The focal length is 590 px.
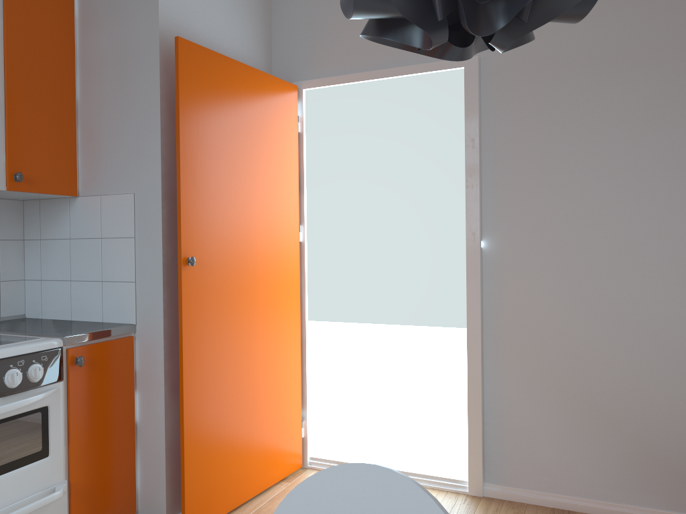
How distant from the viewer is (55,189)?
250cm

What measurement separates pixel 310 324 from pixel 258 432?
14.3m

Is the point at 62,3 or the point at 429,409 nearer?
the point at 62,3

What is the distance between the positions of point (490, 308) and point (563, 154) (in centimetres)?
77

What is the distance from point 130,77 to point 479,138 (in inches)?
61.8

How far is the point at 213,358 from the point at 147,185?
779 millimetres

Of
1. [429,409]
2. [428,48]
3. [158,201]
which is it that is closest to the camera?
[428,48]

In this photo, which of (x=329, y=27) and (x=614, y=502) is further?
(x=329, y=27)

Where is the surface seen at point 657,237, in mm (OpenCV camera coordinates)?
(1388, -52, 2479)

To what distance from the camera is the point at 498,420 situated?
109 inches

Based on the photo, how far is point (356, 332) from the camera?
604 inches

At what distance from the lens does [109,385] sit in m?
2.35

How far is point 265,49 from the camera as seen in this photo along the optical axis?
10.5 ft

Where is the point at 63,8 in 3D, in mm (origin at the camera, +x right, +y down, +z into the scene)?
(-1124, -1039, 2546)

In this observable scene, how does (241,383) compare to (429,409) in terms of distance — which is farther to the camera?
(429,409)

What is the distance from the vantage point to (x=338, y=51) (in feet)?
10.1

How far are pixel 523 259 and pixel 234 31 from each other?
69.5 inches

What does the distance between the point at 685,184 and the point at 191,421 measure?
2.24m

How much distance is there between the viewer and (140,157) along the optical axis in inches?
97.3

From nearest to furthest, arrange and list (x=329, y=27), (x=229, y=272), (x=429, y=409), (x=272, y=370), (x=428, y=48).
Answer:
(x=428, y=48), (x=229, y=272), (x=272, y=370), (x=329, y=27), (x=429, y=409)

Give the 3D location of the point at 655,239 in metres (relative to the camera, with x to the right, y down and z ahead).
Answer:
(1.38, -0.05, 2.48)

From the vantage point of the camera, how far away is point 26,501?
201 centimetres

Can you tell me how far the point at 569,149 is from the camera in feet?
8.60
